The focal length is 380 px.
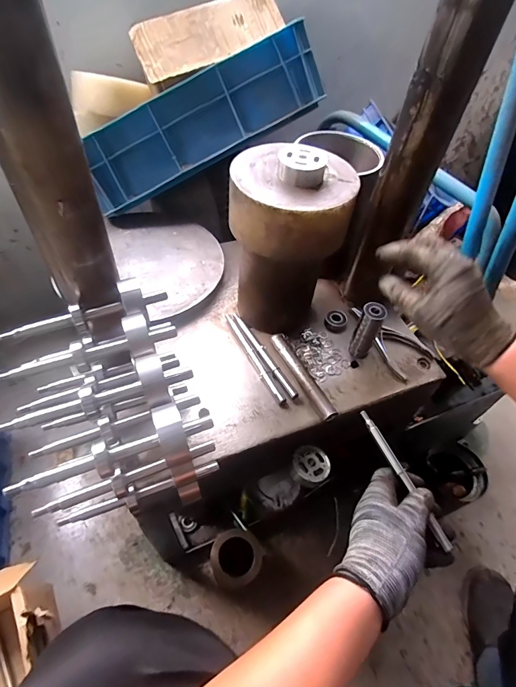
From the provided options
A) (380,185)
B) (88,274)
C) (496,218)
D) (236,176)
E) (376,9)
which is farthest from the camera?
(376,9)

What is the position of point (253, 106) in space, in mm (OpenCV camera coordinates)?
(-7, -389, 626)

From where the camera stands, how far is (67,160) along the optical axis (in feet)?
0.978

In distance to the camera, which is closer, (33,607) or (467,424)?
(33,607)

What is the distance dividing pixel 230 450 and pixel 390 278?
0.272 m

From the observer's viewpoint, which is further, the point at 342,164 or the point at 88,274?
the point at 342,164

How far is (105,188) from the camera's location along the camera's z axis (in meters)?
0.632

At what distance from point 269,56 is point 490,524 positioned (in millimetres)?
1019

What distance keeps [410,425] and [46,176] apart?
663mm

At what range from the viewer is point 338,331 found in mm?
583

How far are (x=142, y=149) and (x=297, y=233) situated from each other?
366 mm

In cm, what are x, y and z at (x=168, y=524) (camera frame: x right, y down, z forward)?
(-13.9, 28.1, 59.0)

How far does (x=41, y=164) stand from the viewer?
0.292 m

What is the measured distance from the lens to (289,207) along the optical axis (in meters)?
0.396

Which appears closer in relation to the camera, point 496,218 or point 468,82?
point 468,82

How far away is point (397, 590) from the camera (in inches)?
12.85

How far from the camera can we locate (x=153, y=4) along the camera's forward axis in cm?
71.6

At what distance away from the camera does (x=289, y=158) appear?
417mm

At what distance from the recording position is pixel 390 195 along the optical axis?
478 mm

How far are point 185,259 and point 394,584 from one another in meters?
0.516

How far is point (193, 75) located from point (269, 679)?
74.5cm

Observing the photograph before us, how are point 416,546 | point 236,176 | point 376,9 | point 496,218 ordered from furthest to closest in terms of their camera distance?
point 376,9, point 496,218, point 236,176, point 416,546

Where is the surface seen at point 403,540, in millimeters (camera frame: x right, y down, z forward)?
(132, 178, 345)
